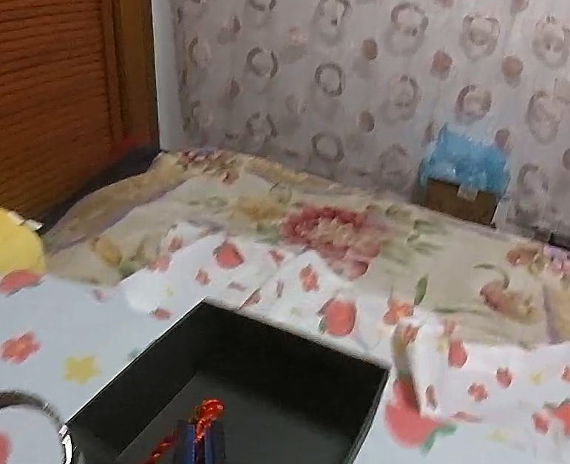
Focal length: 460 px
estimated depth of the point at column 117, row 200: 108.7 centimetres
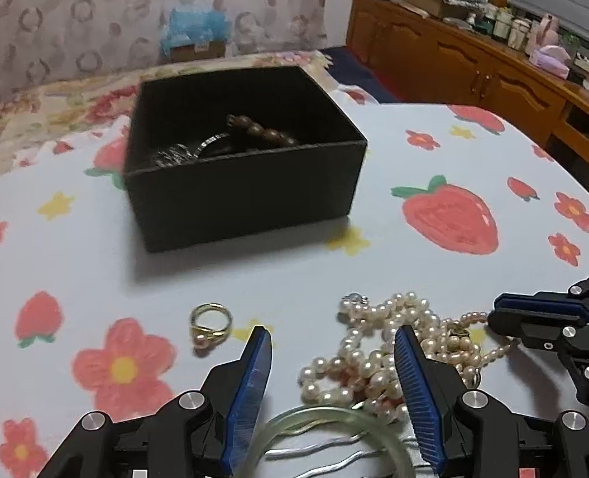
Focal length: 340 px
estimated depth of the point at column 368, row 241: 20.6 centimetres
